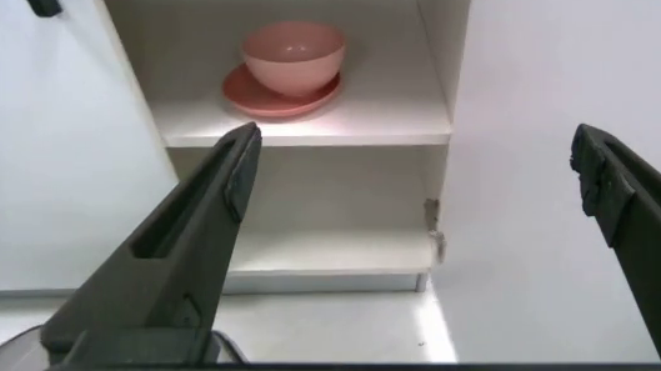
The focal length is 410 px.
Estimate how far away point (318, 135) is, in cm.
51.7
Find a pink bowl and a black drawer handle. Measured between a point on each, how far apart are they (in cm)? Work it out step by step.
Pink bowl: pixel (294, 51), depth ≈ 60.6 cm
Black drawer handle: pixel (44, 1), depth ≈ 35.5 cm
Gap in the image plane ≈ 16.1 cm
Depth gap = 60.6 − 35.5 = 25.1 cm
Distance = √(gap in the image plane² + depth gap²) = √(16.1² + 25.1²) = 29.8 cm
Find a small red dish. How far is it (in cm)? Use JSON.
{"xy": [255, 100], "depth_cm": 53.6}
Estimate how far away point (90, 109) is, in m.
0.436
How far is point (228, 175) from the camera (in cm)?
9.9
